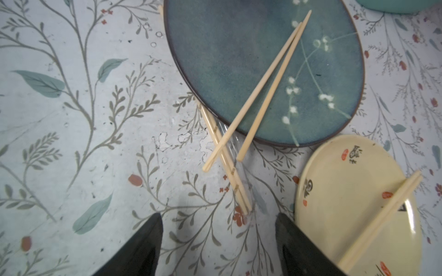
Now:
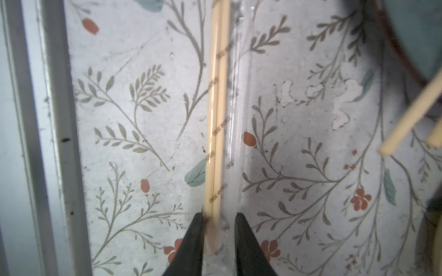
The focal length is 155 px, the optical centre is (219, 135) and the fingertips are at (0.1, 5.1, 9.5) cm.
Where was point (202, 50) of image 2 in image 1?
[92, 119]
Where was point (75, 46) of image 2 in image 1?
out of view
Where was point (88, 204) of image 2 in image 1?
out of view
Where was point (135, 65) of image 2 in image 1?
[31, 135]
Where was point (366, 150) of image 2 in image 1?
[233, 174]
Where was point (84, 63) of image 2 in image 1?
out of view
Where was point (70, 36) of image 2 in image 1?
out of view
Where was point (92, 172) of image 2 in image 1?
out of view
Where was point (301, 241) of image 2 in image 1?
[197, 269]
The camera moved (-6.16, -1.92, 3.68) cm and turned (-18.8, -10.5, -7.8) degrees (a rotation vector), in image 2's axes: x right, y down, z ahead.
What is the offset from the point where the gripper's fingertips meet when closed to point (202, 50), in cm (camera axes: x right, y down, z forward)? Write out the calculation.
Match in image 1: (92, 119)
Lens distortion: small
Without the rotation = (92, 119) rotated by (18.8, 10.5, 7.8) degrees = (130, 54)
Disparity in x = 130 - 202 = -72 px
Pixels from centre = 130 - 219 = -89 px
Depth = (focal length * move right - pixels from centre * move ahead) / disparity = (155 * (-6.16) - (-89) * 3.68) / (-72) = (-954.8 - (-327.52)) / (-72) = -627.28 / (-72) = 8.7 cm
Right of the camera: about -1.0 cm
Down from the camera: about -4.4 cm
From the fingertips = (right, down, depth) - fingertips = (-1.0, -4.4, 8.7) - (0.1, 5.1, 9.5) = (-1.1, -9.5, -0.8) cm
Is that point where the fingertips would close? no
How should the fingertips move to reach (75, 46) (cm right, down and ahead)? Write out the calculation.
Match in image 1: out of view, so can't triangulate
Depth: about 8.3 cm
Right of the camera: about -7.8 cm
Down from the camera: about -4.5 cm
From the fingertips = (right, down, depth) - fingertips = (-7.8, -4.5, 8.3) - (0.1, 5.1, 9.5) = (-7.9, -9.6, -1.2) cm
Is that point where the fingertips would close? no
